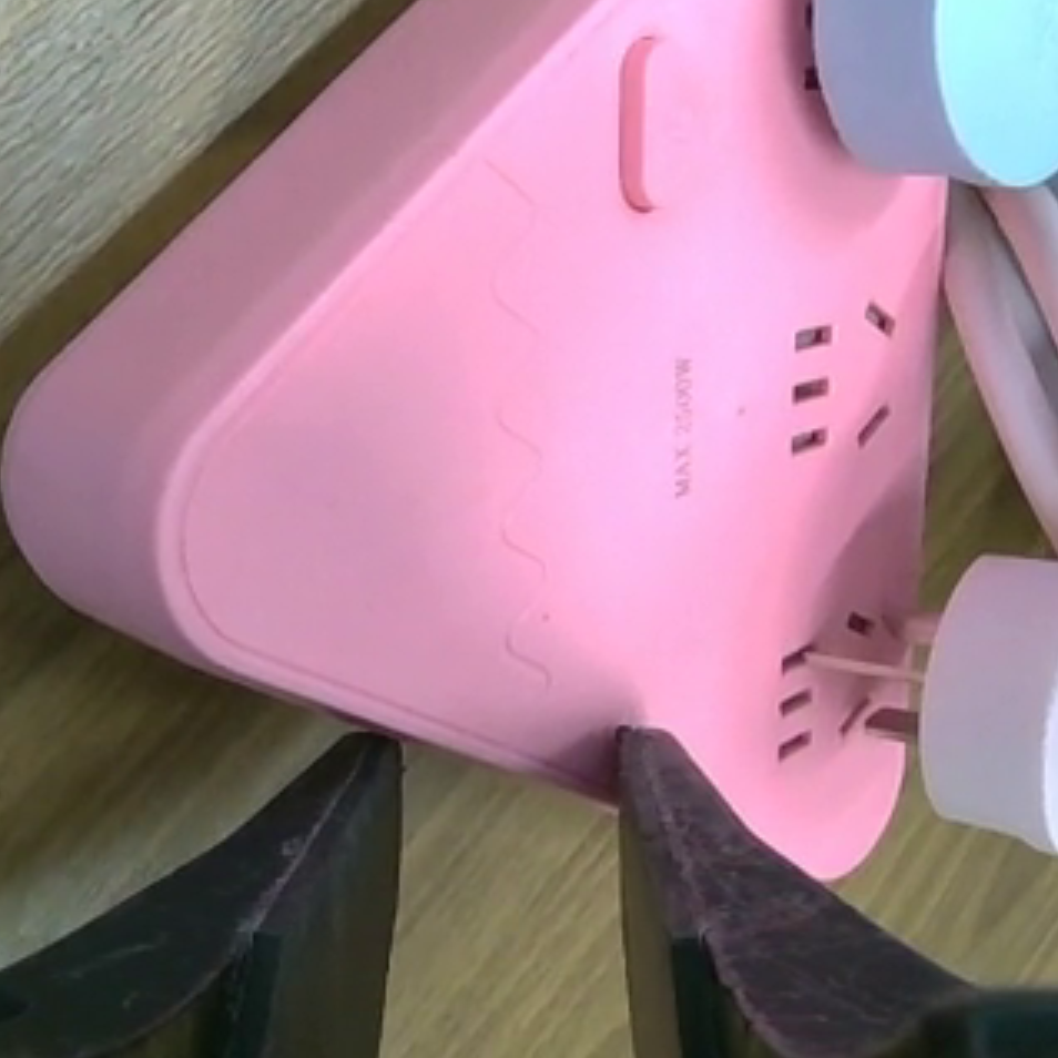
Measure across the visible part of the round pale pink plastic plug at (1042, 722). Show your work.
Physical size ≈ 3.3 cm
Edges: (1035, 845), (1052, 563)
Size in pixels = √((1052 − 1035)² + (845 − 563)²) = 283 px
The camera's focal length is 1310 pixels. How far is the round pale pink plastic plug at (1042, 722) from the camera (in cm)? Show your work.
Depth = focal length × physical size ÷ size in pixels = 1310 × 3.3 ÷ 283 = 15.3 cm
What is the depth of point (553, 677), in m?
0.138
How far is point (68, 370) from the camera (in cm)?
11.7
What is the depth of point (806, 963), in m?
0.079
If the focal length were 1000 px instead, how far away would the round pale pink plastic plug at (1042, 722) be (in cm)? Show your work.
Depth = focal length × physical size ÷ size in pixels = 1000 × 3.3 ÷ 283 = 11.7 cm
